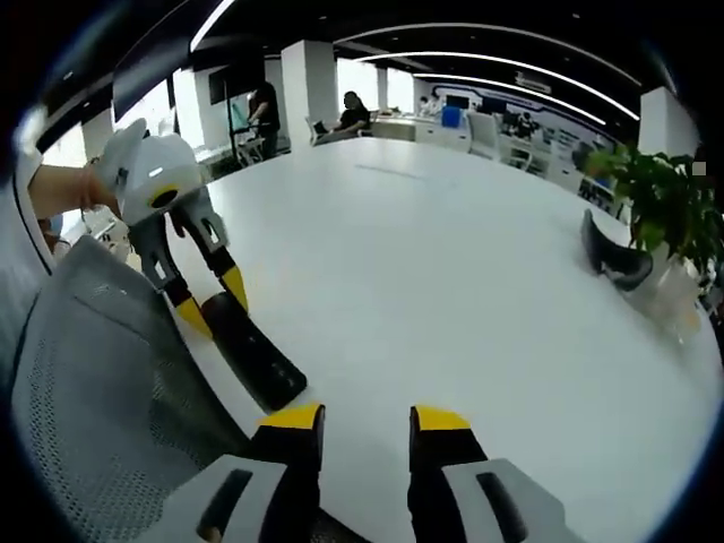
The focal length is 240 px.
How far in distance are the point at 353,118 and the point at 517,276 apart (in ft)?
9.131

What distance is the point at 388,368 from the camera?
181 mm

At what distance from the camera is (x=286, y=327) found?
0.212 m

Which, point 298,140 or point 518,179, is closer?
point 518,179

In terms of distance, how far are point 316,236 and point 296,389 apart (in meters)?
0.225

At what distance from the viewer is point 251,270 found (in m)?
0.276

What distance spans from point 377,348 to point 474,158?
36.40 inches

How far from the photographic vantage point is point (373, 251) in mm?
296

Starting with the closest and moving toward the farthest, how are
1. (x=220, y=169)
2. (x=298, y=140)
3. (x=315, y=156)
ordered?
1. (x=315, y=156)
2. (x=220, y=169)
3. (x=298, y=140)

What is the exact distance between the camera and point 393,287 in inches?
9.75

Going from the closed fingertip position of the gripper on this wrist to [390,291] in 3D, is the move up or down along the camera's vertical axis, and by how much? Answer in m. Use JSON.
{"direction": "up", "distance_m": 0.052}

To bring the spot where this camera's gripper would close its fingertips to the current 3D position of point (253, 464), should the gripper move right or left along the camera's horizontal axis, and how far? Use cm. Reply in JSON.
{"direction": "left", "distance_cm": 4.5}

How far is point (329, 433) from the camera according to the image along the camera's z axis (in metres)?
0.142

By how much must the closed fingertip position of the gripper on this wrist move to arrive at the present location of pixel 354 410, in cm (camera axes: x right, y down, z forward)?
(-1.7, 3.2, 2.8)

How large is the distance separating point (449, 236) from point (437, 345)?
0.186 meters

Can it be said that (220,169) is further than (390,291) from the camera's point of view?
Yes

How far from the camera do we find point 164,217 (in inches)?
6.12

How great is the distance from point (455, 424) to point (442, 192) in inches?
18.48

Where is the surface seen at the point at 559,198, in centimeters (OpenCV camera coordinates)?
(62.5, -28.7, 52.9)

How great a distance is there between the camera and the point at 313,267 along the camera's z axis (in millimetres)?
276

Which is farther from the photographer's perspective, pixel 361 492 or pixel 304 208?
pixel 304 208

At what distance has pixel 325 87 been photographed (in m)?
2.702

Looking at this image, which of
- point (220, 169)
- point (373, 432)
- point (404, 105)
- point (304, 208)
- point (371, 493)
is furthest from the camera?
point (404, 105)

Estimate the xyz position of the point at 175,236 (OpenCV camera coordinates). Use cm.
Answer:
(-38.4, -10.6, 37.2)

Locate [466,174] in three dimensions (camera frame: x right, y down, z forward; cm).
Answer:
(29.4, -32.4, 57.9)

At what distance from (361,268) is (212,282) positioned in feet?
0.632

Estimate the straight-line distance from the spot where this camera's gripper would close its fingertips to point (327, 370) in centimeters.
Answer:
6.7
